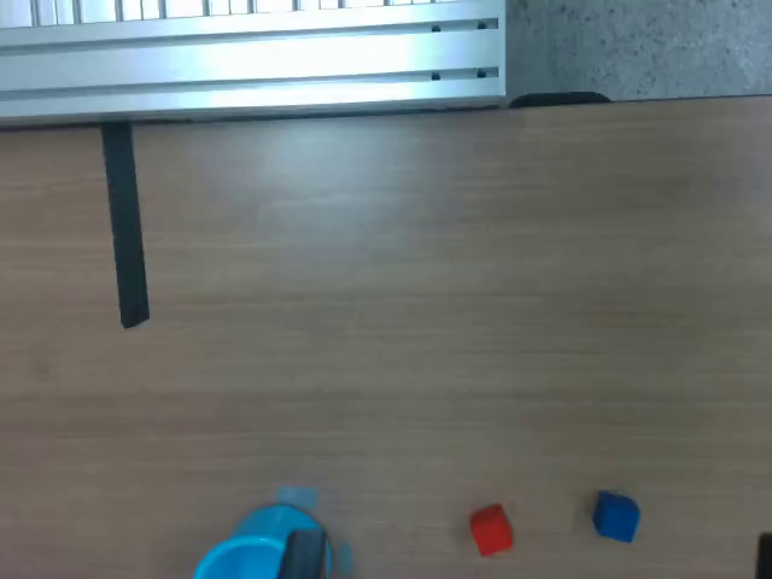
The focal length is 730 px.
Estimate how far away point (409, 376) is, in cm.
57.4
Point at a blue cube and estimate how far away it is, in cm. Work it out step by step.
Location: (618, 513)
Endpoints: (610, 538), (622, 495)
Apparent span = √((622 - 610)² + (538 - 495)²) = 45 px
Actual span ≈ 3.3 cm
Depth = focal length × actual span / apparent span = 730 × 3.3 / 45 = 53.5 cm
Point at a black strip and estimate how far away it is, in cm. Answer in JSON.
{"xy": [116, 133], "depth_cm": 56.6}
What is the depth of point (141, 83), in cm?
49.7
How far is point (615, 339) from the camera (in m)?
0.555
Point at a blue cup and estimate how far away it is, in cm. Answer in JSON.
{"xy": [250, 560], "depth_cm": 60.0}
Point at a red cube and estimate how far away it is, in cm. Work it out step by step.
Location: (491, 530)
Endpoints: (473, 536), (509, 523)
Apparent span = √((509 - 473)² + (536 - 523)²) = 38 px
Actual span ≈ 2.9 cm
Depth = focal length × actual span / apparent span = 730 × 2.9 / 38 = 55.7 cm
